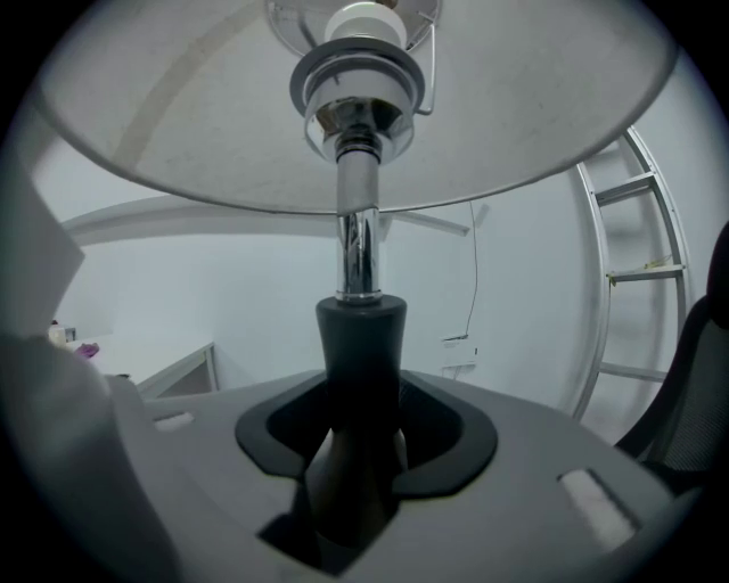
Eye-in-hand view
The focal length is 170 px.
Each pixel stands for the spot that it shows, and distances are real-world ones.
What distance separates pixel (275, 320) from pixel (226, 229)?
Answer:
About 522 mm
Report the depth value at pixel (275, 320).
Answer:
About 778 mm
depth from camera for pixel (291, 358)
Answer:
About 802 mm
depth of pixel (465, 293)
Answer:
About 1123 mm
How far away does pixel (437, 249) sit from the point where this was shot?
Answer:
About 1078 mm
